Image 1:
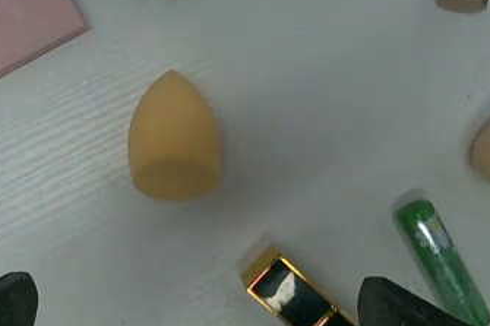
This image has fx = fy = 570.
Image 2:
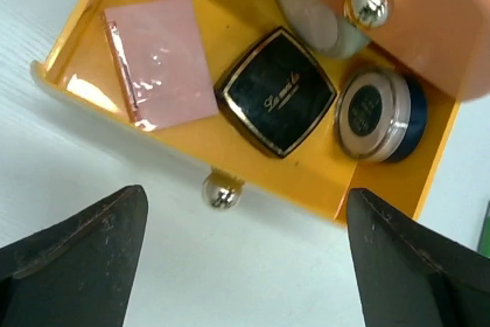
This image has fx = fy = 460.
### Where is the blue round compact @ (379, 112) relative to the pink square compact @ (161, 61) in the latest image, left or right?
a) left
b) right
b

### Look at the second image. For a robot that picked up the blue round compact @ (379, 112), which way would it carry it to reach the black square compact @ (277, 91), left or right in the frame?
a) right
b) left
b

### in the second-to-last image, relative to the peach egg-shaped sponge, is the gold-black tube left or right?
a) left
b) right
b

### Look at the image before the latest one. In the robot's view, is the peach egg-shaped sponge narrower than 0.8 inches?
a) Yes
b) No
b

